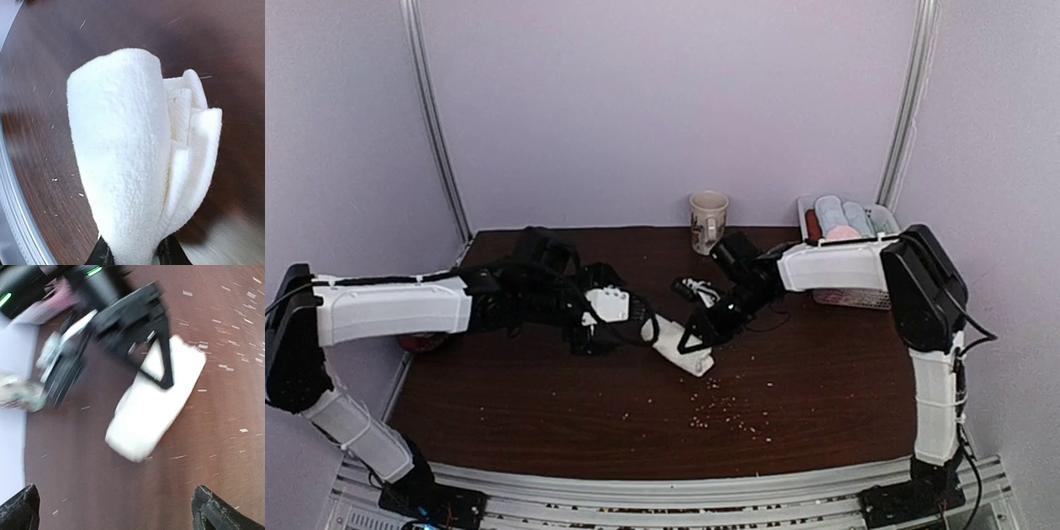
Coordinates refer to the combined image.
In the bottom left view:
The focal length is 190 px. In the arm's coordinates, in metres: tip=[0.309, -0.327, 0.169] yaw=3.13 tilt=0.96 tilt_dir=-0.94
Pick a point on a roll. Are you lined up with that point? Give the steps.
Roll: pixel (153, 408)
Going straight down, the gripper lands at: (197, 472)
Error right in the image ≈ -0.023 m
Error up in the image ≈ 0.073 m
Image right, in the arm's axes = (cos(yaw), sin(yaw)) = (cos(3.13), sin(3.13)) = (-1.000, 0.012)
Image up, in the arm's axes = (-sin(yaw), cos(yaw)) = (-0.012, -1.000)
Move = error right × image right + error up × image up = -0.023 × (-1.000, 0.012) + 0.073 × (-0.012, -1.000) = (0.022, -0.073) m
Target = tip + move = (0.309, -0.327) + (0.022, -0.073) = (0.331, -0.400) m
Distance to move = √(0.022² + (-0.073)²) = 0.076 m
Lined up (within 0.02 m)? 0.076 ≥ 0.02, so no
